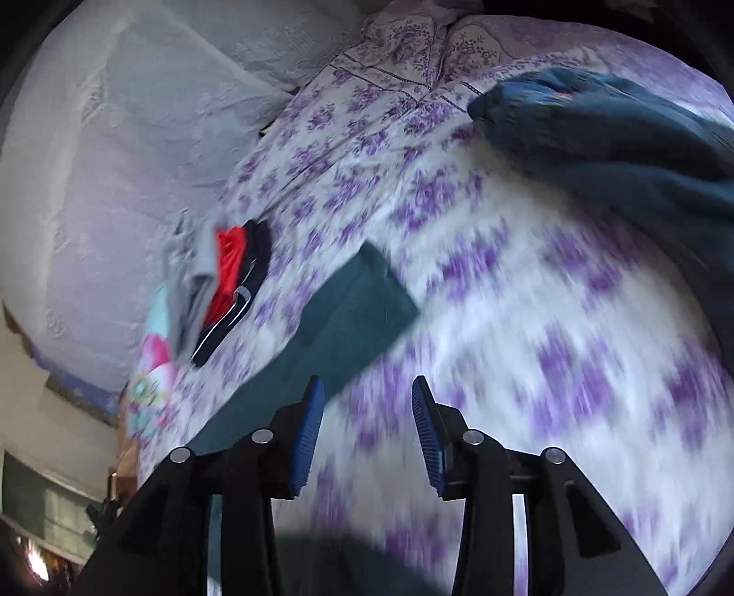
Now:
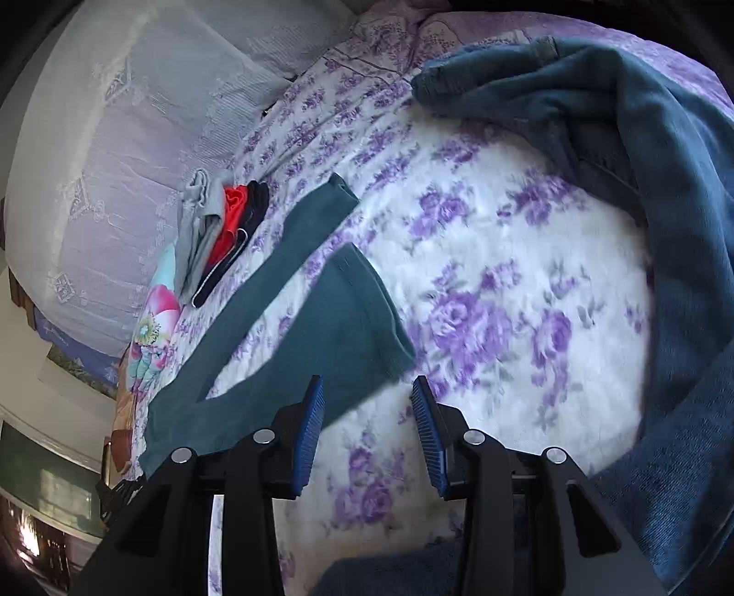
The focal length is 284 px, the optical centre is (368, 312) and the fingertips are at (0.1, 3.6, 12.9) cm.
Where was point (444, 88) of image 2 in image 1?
[553, 141]
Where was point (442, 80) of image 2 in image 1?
[555, 129]
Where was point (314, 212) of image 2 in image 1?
[346, 311]
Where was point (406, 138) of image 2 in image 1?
[479, 202]
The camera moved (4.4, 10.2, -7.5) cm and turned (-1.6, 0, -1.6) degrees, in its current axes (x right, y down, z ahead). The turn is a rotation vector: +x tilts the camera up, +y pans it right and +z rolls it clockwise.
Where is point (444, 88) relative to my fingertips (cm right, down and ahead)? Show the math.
In image 1: (553, 141)
Lens distortion: too large to triangulate
Estimated depth ≈ 19.2 cm
Right of the camera ≈ 7.0 cm
Down from the camera ≈ -20.6 cm
Offset = (right, down, depth) - fingertips = (7.0, -20.6, 19.2) - (0.1, 3.6, 12.9) = (6.9, -24.2, 6.3) cm
Between the fingers? no
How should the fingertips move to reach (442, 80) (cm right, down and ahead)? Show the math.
In image 1: (555, 129)
Lens distortion: too large to triangulate
Estimated depth ≈ 18.6 cm
Right of the camera ≈ 6.8 cm
Down from the camera ≈ -21.1 cm
Offset = (right, down, depth) - fingertips = (6.8, -21.1, 18.6) - (0.1, 3.6, 12.9) = (6.7, -24.7, 5.7) cm
Between the fingers? no
